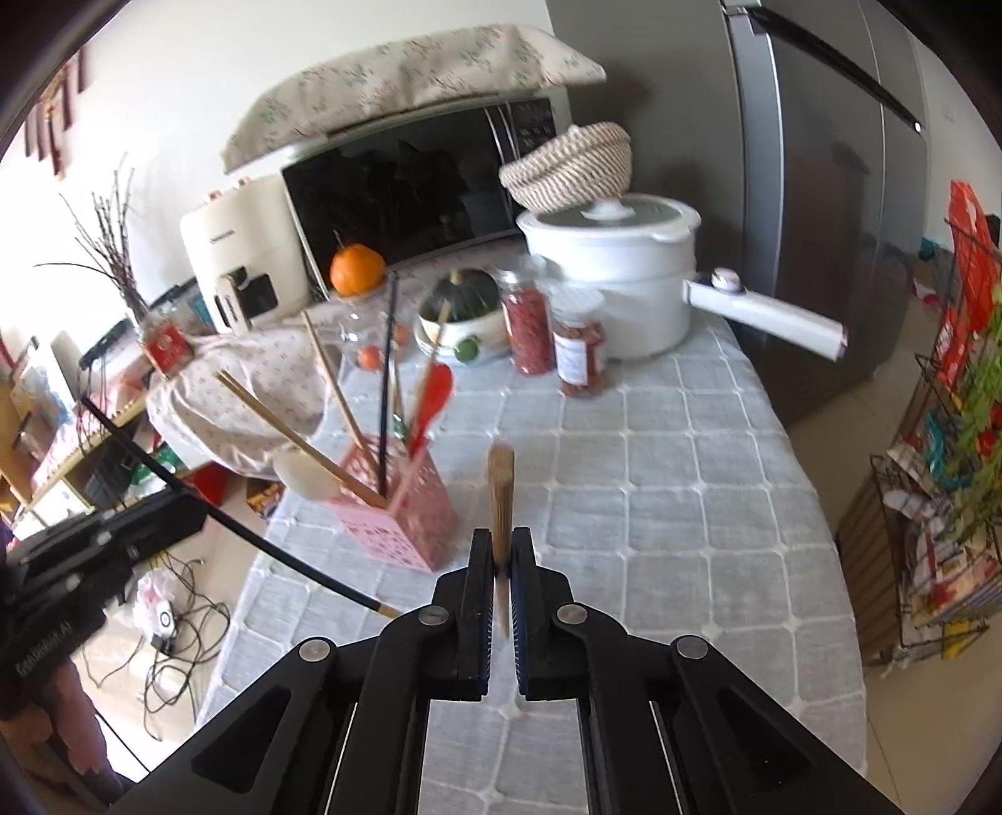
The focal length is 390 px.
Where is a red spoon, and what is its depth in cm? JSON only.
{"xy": [436, 397], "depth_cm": 28.4}
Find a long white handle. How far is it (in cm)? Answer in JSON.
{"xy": [777, 318], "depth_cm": 33.3}
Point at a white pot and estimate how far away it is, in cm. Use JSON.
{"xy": [631, 247], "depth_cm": 35.6}
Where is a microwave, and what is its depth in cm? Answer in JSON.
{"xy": [408, 185], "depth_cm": 49.5}
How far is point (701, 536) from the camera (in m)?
0.295
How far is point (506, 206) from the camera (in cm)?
56.7
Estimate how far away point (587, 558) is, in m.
0.307
